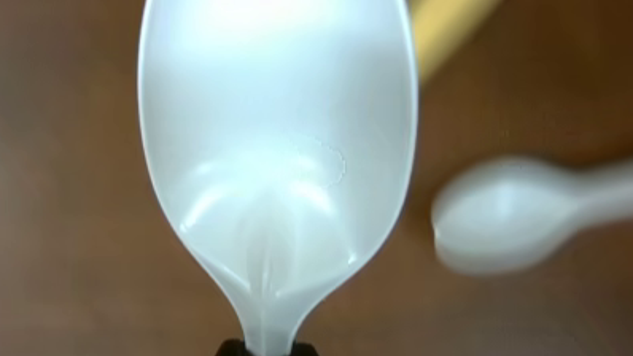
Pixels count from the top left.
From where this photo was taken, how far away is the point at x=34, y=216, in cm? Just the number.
18.2
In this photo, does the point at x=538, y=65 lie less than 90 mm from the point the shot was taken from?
no
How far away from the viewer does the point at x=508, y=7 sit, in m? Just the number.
0.200
